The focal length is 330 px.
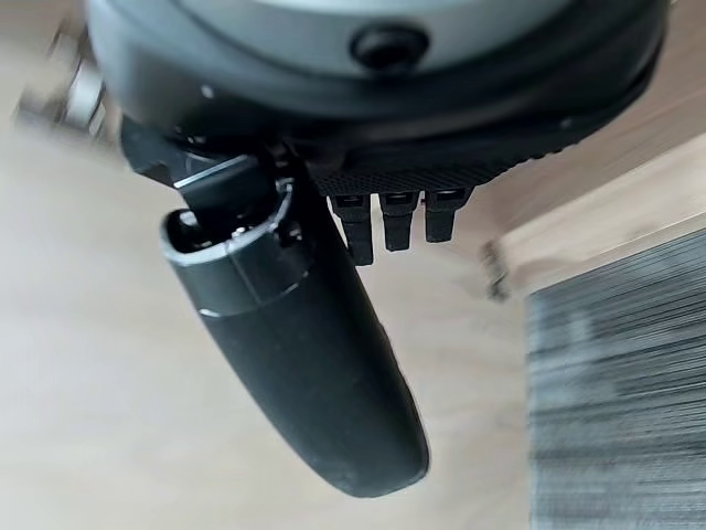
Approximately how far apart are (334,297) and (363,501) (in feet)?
1.130

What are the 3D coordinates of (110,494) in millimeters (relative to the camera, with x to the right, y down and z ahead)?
(-156, 141, 216)

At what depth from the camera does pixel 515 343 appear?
534 millimetres

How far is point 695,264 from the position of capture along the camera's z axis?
490 millimetres

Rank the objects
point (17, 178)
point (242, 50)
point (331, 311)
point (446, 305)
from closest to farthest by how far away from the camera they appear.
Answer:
1. point (242, 50)
2. point (331, 311)
3. point (17, 178)
4. point (446, 305)

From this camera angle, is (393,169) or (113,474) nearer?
(393,169)

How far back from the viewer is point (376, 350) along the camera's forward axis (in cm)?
7.2

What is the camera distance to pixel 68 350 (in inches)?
8.34

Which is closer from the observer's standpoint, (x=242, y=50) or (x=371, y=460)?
(x=242, y=50)

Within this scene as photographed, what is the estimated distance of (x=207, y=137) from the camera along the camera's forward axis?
5.4cm

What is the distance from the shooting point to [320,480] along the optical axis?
1.006ft

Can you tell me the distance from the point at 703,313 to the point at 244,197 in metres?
0.681

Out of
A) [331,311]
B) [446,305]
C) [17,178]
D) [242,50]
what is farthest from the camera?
[446,305]

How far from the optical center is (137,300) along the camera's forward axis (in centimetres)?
23.7

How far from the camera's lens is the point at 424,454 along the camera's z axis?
3.43 inches

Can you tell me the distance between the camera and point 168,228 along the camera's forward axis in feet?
0.197

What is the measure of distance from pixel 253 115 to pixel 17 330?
0.244 metres

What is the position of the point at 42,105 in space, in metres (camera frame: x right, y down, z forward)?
(-0.201, -0.112, 0.215)

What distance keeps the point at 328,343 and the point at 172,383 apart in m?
0.228

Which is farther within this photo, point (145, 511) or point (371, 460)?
point (145, 511)

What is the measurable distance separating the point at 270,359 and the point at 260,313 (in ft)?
0.034

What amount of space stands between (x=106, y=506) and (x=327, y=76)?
0.288m

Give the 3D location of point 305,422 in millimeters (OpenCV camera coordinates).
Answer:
(-10, 32, 73)
